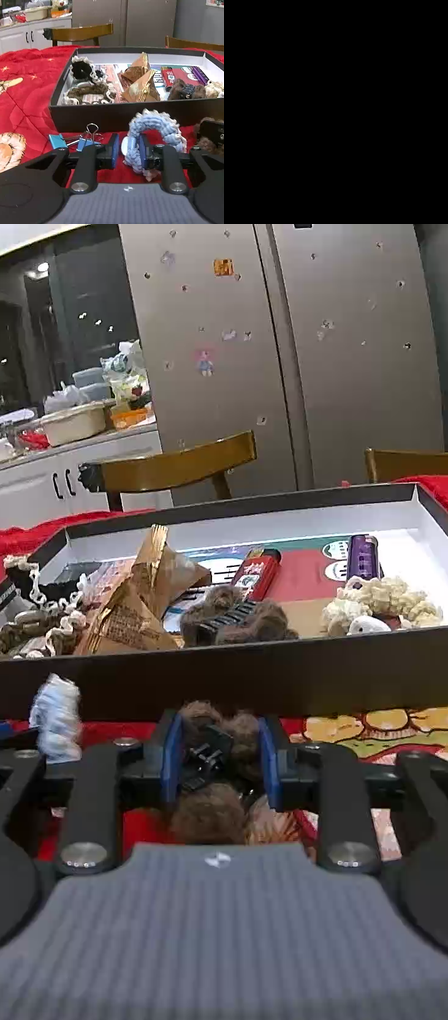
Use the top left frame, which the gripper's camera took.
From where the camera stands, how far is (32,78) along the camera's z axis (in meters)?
0.323

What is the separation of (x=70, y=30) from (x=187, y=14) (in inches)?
40.93

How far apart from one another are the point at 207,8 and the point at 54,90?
1345 millimetres

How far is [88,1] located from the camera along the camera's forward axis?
3.578 feet

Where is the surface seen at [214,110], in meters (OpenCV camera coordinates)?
(0.135, 0.000, 0.191)

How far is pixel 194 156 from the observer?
0.273 ft

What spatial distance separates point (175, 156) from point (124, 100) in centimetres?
16.0

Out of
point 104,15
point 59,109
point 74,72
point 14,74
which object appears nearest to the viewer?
point 59,109

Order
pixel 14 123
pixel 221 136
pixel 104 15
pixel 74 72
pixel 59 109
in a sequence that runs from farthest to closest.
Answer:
1. pixel 104 15
2. pixel 74 72
3. pixel 14 123
4. pixel 59 109
5. pixel 221 136

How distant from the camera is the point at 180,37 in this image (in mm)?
1377

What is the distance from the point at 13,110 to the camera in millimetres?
234

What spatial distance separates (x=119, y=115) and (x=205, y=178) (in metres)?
0.129

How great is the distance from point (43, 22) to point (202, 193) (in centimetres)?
179.9

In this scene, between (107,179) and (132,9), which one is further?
(132,9)

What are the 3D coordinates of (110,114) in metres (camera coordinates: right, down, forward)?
(-0.002, 0.003, 0.182)

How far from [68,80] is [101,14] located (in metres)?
1.164

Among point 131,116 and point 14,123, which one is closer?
point 131,116

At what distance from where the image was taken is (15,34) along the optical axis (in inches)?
54.64

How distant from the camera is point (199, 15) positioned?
3.466ft

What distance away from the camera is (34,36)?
1.457 metres

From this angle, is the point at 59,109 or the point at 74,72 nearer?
the point at 59,109

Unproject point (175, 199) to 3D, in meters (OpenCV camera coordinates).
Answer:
(0.023, 0.033, 0.053)

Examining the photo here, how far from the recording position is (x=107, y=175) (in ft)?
0.500
